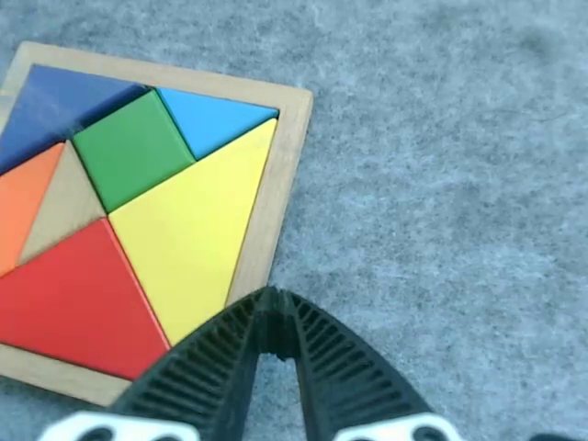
In this photo, does the point at (x=571, y=313) lie less than 300 mm from the point the shot was taken from? (Y/N)
Answer: Y
How far does the point at (x=99, y=427) lie from the point of view of this shot?
Answer: 70 mm
In this picture, how far from the camera is the point at (x=390, y=181)?
Answer: 147 mm
need distance the point at (x=120, y=97) to the point at (x=325, y=366)
Answer: 122 mm
i need the depth for the point at (x=325, y=366)
Answer: 93 mm
what depth is the point at (x=354, y=361) at
Answer: 95 mm
